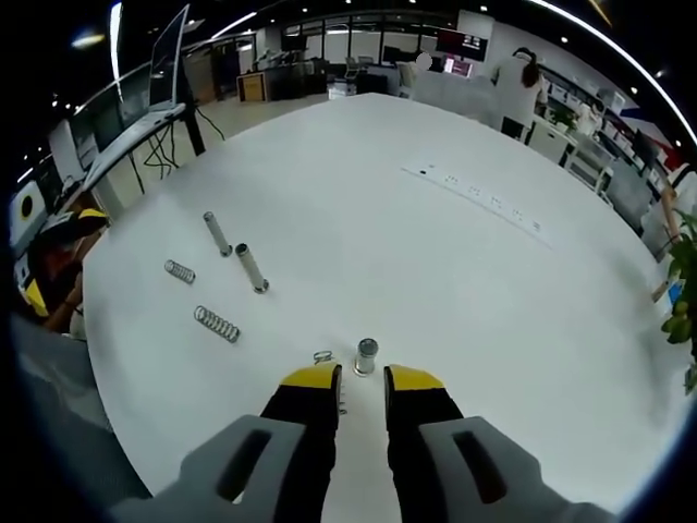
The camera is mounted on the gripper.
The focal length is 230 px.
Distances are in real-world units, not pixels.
Tell me the distance between the spot at pixel <236, 219> and the spot at pixel <392, 141>.
Answer:
35.7 cm.
Guess how far the spot at pixel <315, 89> is from the lens.
Answer:
399.7 cm.
quick q: the spot at pixel <440, 321> under 36 cm from the cam?
Answer:
Yes.
Could you figure out which of the spot at pixel <242, 98> and the spot at pixel <549, 217> is farther away?
Answer:
The spot at pixel <242, 98>.
Which of the spot at pixel <392, 141> and the spot at pixel <236, 219> is the camera farther from?
Answer:
The spot at pixel <392, 141>.
How far are the spot at pixel <242, 98> and the spot at pixel <315, 89> from each other?
Answer:
181.5 cm.
What depth does the camera see the spot at pixel <459, 106> at?
Answer:
85.5 cm.
